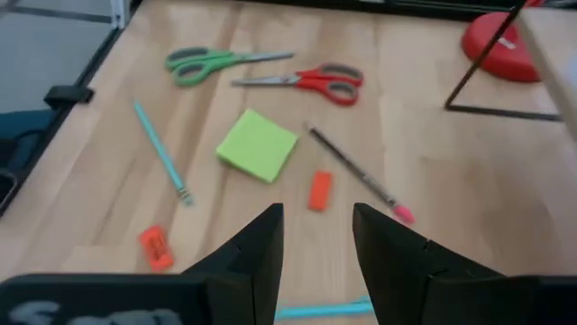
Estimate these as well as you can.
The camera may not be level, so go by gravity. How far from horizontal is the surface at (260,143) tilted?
11 degrees

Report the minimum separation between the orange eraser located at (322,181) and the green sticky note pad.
3.9 cm

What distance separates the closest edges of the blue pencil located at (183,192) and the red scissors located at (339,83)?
12.6 cm

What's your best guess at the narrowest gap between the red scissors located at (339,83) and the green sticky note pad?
6.4 cm

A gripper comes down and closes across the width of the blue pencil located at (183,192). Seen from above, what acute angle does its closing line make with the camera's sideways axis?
36 degrees

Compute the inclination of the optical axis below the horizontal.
59 degrees

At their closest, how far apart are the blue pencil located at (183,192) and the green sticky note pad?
4.9 cm

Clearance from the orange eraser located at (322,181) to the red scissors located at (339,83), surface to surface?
11.4 cm

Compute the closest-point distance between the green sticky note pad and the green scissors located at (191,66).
9.5 cm

